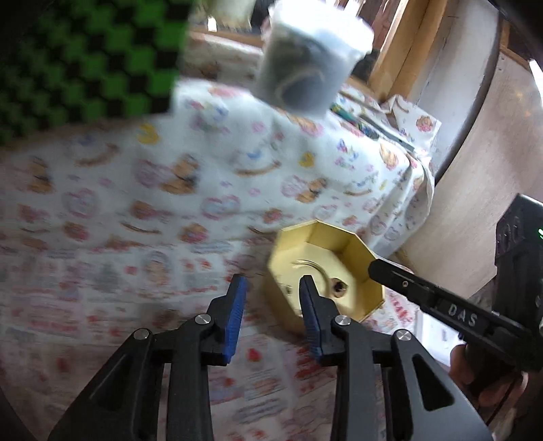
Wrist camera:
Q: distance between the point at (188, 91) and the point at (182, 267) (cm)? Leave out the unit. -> 15.6
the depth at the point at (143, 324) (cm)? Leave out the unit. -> 13.6
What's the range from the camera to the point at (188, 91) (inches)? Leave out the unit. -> 4.9
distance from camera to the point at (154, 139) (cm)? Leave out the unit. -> 11.5
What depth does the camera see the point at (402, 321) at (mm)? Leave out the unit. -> 225
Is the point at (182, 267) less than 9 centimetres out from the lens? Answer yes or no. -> no
